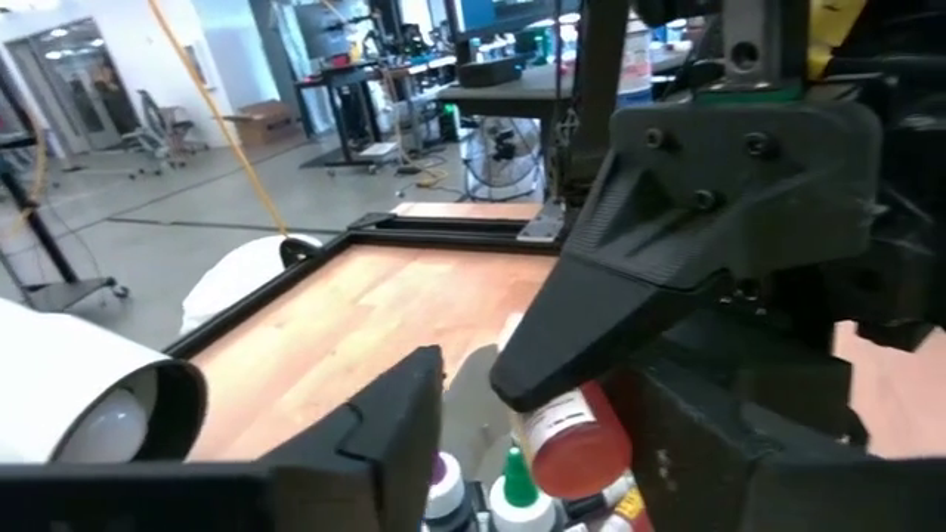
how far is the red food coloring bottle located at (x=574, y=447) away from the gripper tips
0.028 m.

